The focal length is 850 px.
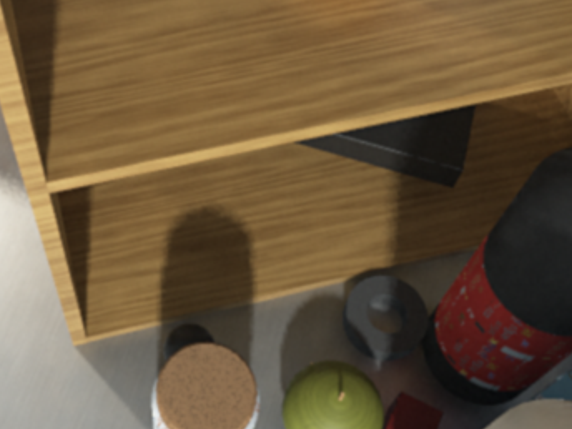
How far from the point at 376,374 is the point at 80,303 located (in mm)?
237

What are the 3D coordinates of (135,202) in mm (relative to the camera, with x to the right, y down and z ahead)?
(-127, -10, 715)

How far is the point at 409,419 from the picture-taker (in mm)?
626

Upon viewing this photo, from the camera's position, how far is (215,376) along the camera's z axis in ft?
1.786

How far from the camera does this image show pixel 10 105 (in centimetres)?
37.4

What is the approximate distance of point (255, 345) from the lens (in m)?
0.682

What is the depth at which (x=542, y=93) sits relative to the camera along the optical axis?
81.5cm

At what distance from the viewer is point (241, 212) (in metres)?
0.723

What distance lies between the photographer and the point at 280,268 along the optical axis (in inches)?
27.67

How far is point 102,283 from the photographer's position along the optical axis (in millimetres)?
678

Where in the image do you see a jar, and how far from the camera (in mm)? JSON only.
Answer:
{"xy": [203, 411], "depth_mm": 533}

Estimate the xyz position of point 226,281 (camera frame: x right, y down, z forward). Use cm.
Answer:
(-4.8, 5.4, 69.2)
